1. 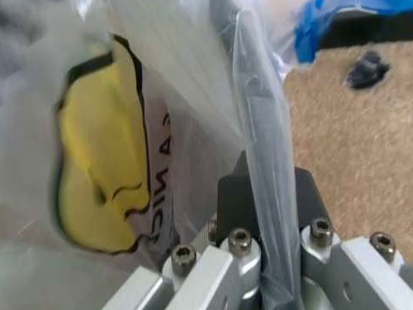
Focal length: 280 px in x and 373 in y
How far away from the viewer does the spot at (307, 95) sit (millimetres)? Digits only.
410
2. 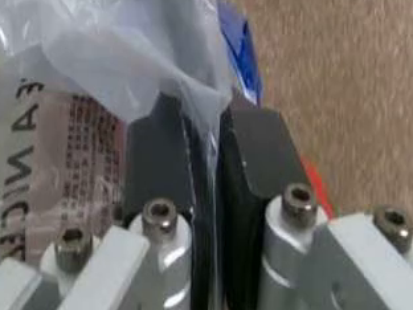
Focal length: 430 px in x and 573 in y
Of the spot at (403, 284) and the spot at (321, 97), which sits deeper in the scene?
spot at (321, 97)
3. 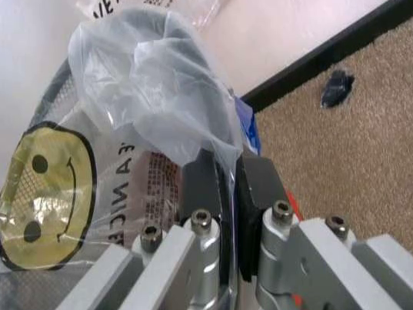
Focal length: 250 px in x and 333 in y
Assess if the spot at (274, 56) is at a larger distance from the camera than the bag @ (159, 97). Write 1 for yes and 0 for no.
1
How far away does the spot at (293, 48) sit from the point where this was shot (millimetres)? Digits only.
438
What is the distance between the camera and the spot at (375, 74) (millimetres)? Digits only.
423
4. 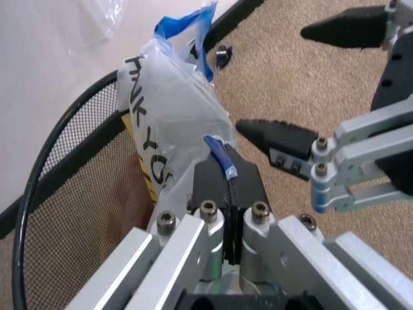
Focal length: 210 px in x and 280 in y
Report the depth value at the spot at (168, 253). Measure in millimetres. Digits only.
68
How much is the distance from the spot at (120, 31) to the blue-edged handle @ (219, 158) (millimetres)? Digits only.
383
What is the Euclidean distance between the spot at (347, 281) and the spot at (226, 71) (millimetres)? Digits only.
512
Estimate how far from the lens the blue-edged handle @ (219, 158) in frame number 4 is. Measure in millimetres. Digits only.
119
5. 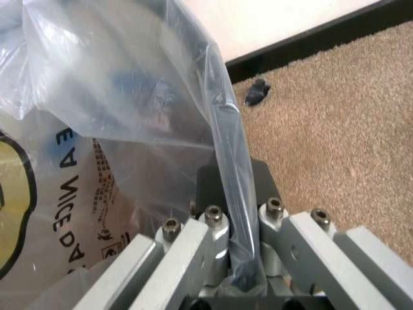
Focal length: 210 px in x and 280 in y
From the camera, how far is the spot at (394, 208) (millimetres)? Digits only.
305
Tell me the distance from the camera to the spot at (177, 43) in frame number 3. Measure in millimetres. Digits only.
120
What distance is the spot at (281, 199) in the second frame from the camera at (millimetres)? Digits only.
95
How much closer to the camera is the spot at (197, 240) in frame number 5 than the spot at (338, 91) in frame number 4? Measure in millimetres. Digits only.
382
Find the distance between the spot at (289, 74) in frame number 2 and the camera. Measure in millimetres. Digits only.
436
